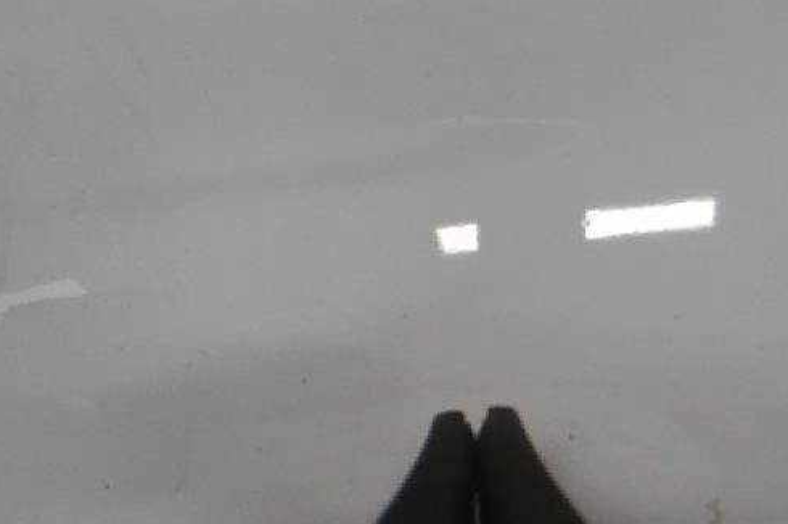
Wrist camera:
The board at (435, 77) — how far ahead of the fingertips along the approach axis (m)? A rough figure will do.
Approximately 0.06 m.
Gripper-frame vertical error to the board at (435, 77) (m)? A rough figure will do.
Up by 0.05 m.
